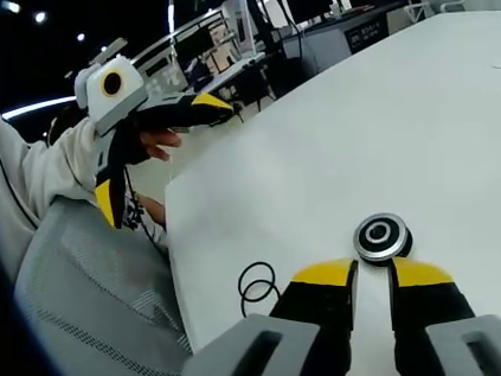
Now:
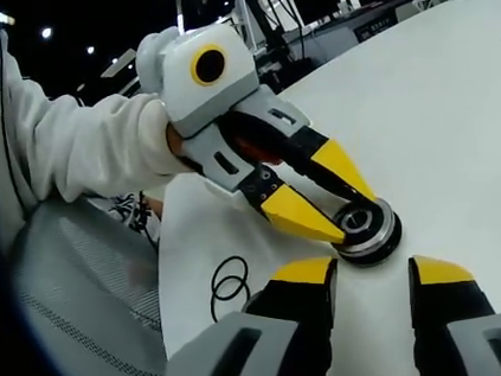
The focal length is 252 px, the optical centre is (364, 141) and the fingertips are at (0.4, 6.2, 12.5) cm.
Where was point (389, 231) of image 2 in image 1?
[403, 243]
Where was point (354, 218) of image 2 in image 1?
[375, 230]
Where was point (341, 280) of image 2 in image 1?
[362, 282]
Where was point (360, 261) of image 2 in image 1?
[380, 264]
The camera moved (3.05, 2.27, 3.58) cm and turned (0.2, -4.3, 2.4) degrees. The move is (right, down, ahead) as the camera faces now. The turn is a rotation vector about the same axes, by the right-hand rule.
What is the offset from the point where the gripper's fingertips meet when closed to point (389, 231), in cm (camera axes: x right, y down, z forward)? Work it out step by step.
In image 1: (403, 243)
Lens distortion: too large to triangulate
Depth by eye ≈ 13.1 cm
Right of the camera ≈ 1.4 cm
Down from the camera ≈ 4.9 cm
Offset = (right, down, depth) - fingertips = (1.4, 4.9, 13.1) - (0.4, 6.2, 12.5) = (1.0, -1.3, 0.6) cm
Between the fingers? maybe
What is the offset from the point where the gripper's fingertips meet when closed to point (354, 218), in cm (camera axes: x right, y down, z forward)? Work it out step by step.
In image 1: (375, 230)
Lens distortion: small
Without the rotation = (375, 230) rotated by (-0.2, 4.3, -2.4) degrees = (398, 231)
Shift in x = 398 - 354 = 44 px
Pixels from centre = 398 - 364 = 34 px
Depth = (focal length * move right - pixels from centre * move ahead) / shift = (252 * 3.05 - 34 * 3.58) / 44 = (768.6 - 121.72) / 44 = 646.88 / 44 = 14.7 cm
Right of the camera ≈ -0.6 cm
Down from the camera ≈ 4.7 cm
Offset = (right, down, depth) - fingertips = (-0.6, 4.7, 14.7) - (0.4, 6.2, 12.5) = (-1.0, -1.5, 2.2) cm
Between the fingers? no
